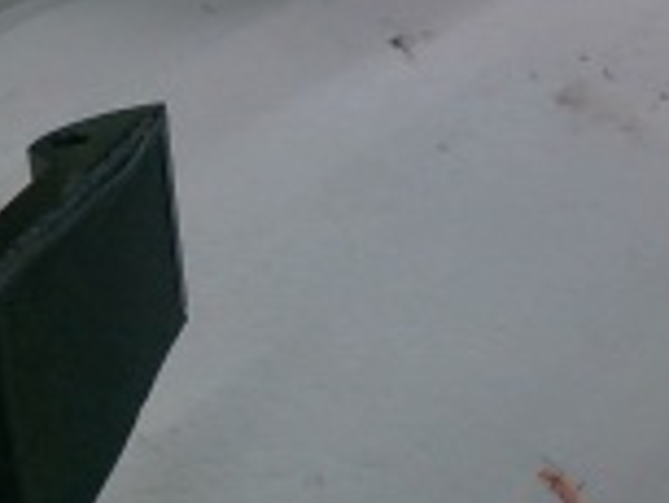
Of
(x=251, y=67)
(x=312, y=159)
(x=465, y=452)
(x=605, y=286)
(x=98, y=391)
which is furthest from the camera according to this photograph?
(x=251, y=67)

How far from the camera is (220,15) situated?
0.917 ft

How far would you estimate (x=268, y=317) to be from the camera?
0.674 ft

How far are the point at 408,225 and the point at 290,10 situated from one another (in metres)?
0.09

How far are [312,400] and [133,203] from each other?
0.11 metres

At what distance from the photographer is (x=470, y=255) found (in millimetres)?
214

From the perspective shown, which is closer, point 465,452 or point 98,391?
point 98,391

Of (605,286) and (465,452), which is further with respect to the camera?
(605,286)

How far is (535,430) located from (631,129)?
0.311 ft

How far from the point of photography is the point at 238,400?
0.632 feet

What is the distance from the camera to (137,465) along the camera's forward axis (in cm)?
18.5

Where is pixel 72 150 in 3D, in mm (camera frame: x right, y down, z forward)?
(-24, -10, 92)

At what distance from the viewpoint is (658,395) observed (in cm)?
18.7

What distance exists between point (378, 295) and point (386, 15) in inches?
4.14

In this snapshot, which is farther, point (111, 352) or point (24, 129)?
point (24, 129)

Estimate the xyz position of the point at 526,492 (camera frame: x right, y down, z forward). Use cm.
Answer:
(3.6, 4.4, 17.6)

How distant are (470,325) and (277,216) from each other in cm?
5.3

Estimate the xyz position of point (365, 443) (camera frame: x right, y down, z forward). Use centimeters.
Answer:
(0.6, 3.6, 18.5)

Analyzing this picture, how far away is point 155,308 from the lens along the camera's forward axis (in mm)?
98

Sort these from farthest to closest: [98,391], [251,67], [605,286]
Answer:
1. [251,67]
2. [605,286]
3. [98,391]

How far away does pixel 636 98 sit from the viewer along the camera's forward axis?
0.25 meters

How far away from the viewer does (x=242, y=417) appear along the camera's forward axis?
19.0cm

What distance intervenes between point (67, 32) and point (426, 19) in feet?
0.34
